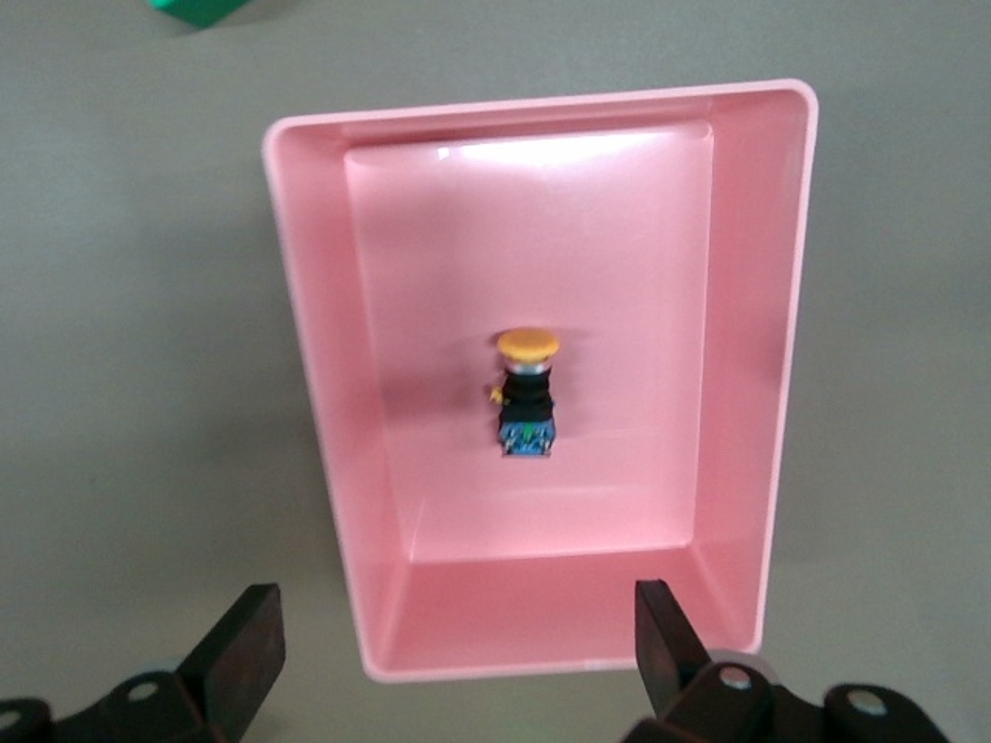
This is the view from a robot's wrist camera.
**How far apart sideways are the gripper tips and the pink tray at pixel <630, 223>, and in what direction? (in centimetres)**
9.3 to the right

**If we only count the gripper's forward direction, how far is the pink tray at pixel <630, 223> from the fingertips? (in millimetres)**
218

